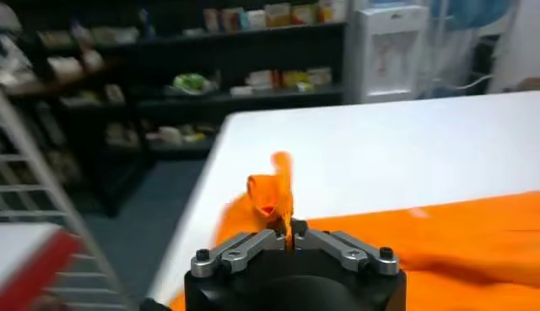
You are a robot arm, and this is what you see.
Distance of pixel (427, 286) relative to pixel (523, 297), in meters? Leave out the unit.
0.07
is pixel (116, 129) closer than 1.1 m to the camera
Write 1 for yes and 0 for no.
0
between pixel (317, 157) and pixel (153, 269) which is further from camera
pixel (153, 269)
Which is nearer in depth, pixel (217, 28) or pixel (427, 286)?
pixel (427, 286)
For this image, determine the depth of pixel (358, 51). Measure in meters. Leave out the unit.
1.58
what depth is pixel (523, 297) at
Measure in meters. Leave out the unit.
0.23
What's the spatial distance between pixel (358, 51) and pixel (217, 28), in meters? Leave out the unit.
0.89
